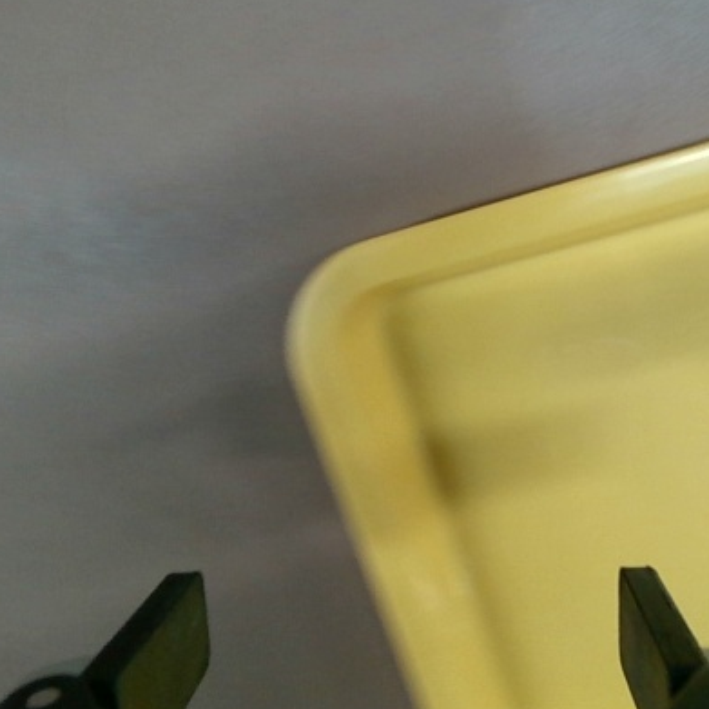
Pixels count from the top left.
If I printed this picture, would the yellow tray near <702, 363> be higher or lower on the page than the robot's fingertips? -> higher
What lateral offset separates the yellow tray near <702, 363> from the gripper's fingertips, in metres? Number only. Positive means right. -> 0.096
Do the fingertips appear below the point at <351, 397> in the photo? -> yes
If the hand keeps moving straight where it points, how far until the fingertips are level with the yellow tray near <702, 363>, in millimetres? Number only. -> 84
